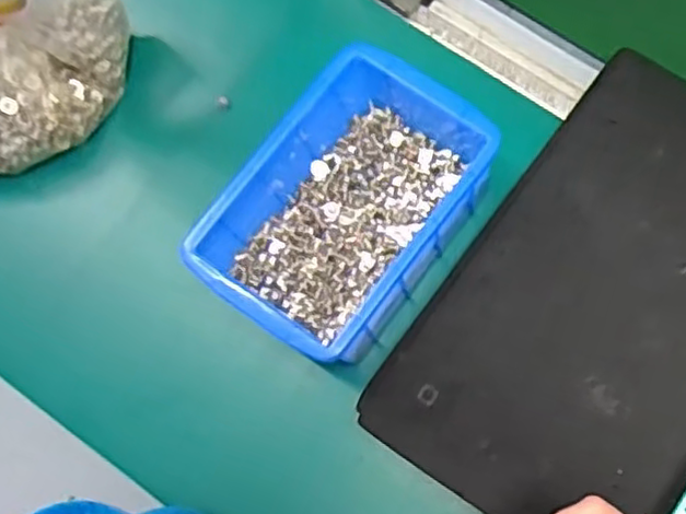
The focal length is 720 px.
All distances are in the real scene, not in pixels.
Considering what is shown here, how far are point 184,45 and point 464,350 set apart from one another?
277 millimetres

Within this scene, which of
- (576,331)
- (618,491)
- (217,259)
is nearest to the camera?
(618,491)

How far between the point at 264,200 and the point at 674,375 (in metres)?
0.23

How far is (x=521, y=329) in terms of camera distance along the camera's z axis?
0.35 m

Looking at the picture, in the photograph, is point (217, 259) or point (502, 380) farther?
point (217, 259)

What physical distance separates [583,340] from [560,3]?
0.38 metres

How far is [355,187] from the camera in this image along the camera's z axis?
41.8 cm

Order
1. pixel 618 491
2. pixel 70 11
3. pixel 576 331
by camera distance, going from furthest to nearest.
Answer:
1. pixel 70 11
2. pixel 576 331
3. pixel 618 491

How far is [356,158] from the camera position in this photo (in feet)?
1.38

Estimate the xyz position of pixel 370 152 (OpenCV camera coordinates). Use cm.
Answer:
(1.9, -5.6, 42.1)

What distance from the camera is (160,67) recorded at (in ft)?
1.64

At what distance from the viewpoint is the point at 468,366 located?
351mm

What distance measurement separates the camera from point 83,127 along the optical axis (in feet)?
1.55

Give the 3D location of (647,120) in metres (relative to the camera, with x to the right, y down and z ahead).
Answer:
(0.160, -0.072, 0.368)

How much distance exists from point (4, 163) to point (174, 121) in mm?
93

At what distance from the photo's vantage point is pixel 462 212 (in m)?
0.40

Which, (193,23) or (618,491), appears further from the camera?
(193,23)

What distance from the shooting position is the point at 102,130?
0.48 m

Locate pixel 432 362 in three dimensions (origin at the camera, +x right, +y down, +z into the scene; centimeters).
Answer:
(4.6, 5.3, 35.5)

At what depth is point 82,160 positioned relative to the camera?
47.1 centimetres

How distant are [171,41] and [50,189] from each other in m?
0.12

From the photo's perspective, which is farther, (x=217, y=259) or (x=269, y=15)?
(x=269, y=15)

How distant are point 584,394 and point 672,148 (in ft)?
0.45
